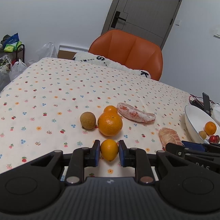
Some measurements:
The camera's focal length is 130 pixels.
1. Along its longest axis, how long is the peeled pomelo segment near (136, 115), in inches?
Roughly 3.3 inches
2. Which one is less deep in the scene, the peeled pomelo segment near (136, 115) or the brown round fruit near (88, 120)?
The brown round fruit
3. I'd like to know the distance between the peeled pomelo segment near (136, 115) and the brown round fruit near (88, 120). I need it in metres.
Roughly 0.097 metres
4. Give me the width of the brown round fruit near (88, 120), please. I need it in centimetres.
Roughly 2.5 centimetres
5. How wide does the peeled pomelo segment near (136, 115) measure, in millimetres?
Roughly 24 millimetres
